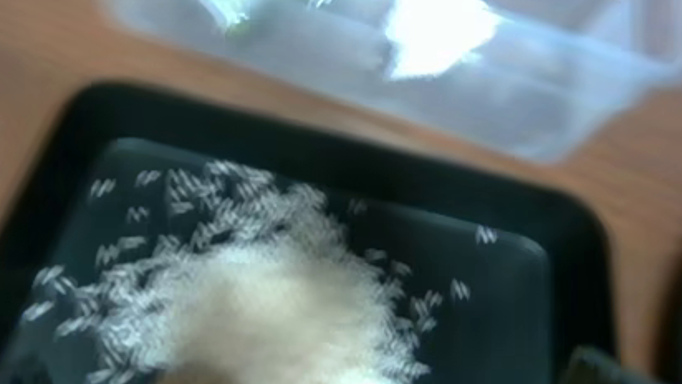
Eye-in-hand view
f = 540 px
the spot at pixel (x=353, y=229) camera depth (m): 0.284
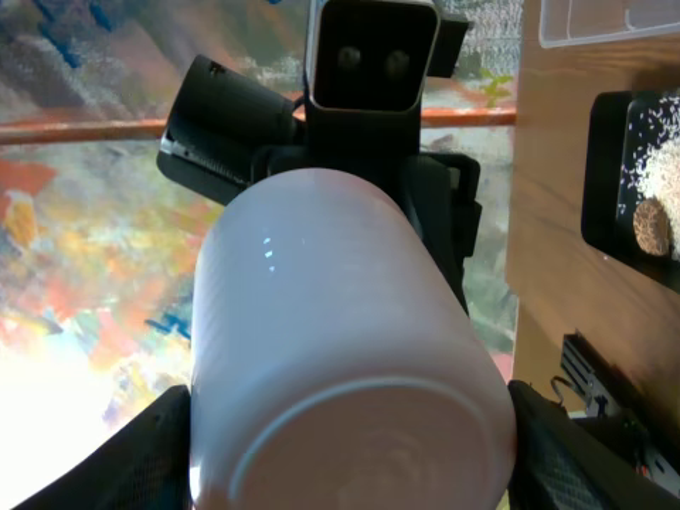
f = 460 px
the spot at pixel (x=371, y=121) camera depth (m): 0.185
